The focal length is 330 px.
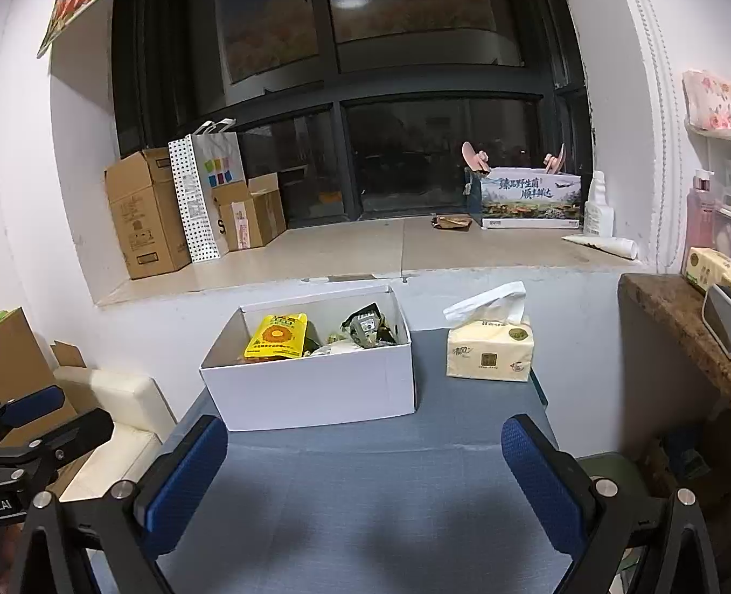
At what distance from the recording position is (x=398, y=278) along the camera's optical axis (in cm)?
61.6

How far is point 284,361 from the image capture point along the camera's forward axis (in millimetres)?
397

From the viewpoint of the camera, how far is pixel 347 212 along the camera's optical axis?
1.134 meters

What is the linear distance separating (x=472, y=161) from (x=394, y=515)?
3.133 ft

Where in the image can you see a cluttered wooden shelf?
(690, 327)

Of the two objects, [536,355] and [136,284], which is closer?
[536,355]

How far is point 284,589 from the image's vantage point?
0.222 m

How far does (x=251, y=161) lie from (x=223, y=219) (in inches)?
12.13

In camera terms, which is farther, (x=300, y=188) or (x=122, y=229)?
(x=300, y=188)

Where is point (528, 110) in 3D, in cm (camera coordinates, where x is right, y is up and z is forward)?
(54.9, 64.5, 90.1)

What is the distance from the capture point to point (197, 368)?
78.8cm

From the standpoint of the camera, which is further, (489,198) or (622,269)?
(489,198)

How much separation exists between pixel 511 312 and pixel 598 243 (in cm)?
38.6

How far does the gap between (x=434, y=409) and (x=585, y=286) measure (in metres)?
0.405

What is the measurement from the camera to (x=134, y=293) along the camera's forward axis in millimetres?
780

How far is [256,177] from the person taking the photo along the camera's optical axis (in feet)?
3.696

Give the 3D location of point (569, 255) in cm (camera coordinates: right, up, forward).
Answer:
(43.4, 9.6, 61.0)

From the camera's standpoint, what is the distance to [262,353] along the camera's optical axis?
0.465 meters
